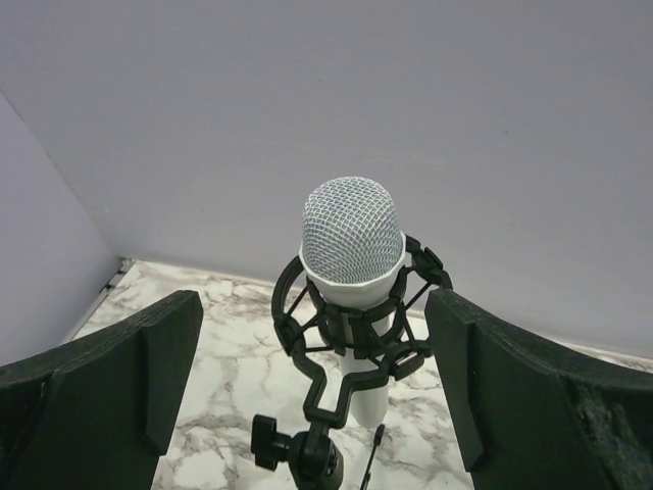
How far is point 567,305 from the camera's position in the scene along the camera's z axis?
0.459 metres

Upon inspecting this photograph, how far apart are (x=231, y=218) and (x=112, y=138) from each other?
171 millimetres

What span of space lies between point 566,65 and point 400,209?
19.7cm

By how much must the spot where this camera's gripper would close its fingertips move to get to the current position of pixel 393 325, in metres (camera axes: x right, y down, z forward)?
(0.038, 0.019, 0.051)

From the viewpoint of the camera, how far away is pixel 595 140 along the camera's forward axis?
0.320 metres

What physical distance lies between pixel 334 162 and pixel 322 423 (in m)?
0.295

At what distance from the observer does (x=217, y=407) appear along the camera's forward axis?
1.552 feet

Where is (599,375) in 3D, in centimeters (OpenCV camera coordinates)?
(4.6, 2.2, 6.7)

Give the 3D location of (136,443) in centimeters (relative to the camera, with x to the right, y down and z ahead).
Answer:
(-4.8, 4.9, 9.9)

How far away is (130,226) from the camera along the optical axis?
2.010 feet

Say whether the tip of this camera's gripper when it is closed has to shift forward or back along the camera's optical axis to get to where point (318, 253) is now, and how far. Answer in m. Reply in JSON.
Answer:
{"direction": "forward", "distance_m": 0.023}

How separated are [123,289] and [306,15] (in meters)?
0.489

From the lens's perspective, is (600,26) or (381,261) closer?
(381,261)

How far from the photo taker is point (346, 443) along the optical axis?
434mm

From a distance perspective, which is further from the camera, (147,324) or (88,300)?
(88,300)

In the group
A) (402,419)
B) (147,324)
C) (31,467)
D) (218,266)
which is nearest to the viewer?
(31,467)

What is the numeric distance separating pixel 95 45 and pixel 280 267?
1.103 ft

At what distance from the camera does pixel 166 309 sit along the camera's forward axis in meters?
0.121

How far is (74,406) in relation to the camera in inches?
2.98

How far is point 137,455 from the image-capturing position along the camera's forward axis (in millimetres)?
100

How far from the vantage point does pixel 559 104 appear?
1.014ft

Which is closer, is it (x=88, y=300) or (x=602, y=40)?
(x=602, y=40)

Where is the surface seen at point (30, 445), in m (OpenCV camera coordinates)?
(-0.049, 0.032, 0.065)

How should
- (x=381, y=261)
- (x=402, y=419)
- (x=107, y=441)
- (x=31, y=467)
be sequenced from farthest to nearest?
(x=402, y=419) → (x=381, y=261) → (x=107, y=441) → (x=31, y=467)

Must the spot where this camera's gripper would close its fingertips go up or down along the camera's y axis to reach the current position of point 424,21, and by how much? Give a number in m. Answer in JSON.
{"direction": "up", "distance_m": 0.188}

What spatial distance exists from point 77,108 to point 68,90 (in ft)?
0.075

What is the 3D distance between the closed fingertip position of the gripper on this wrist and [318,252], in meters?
0.029
